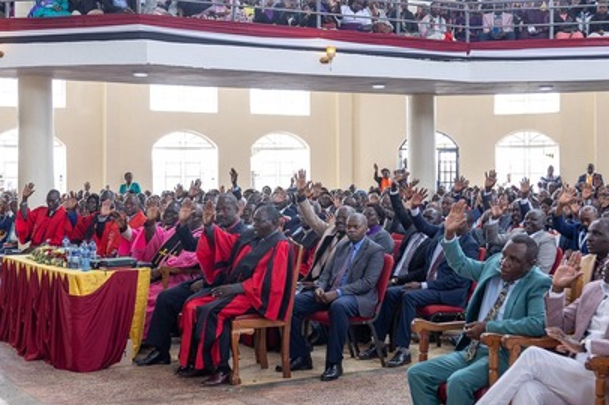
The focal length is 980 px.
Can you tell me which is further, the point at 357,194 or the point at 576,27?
the point at 576,27

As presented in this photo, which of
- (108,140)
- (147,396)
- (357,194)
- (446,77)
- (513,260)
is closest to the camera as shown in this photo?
(513,260)

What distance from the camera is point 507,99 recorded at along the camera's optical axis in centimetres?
2295

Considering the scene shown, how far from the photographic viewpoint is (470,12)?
1711cm

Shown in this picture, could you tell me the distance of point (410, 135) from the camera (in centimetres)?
1867

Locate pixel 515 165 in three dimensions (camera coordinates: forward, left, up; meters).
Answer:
(22.83, -4.98, 0.87)

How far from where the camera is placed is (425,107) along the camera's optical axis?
18439 mm

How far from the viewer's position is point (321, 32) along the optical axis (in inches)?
604

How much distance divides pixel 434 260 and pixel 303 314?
4.30 feet

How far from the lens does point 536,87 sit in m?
17.7

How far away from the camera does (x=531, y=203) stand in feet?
36.5

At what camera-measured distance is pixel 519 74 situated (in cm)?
1645

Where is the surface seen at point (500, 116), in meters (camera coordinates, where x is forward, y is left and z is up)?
(22.89, -4.63, 2.04)

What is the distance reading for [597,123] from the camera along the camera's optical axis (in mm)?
22039

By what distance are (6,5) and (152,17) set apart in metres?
2.52

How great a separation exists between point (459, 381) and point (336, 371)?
2648 millimetres

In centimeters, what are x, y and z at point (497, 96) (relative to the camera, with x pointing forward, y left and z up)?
(2299, -458, 251)

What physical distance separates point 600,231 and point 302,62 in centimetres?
1037

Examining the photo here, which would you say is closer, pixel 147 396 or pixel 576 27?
pixel 147 396

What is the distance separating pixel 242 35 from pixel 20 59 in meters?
3.20

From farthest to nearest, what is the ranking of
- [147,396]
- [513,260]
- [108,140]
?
1. [108,140]
2. [147,396]
3. [513,260]

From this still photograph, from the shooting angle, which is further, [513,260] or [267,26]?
[267,26]

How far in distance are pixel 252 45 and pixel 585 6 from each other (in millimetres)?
5838
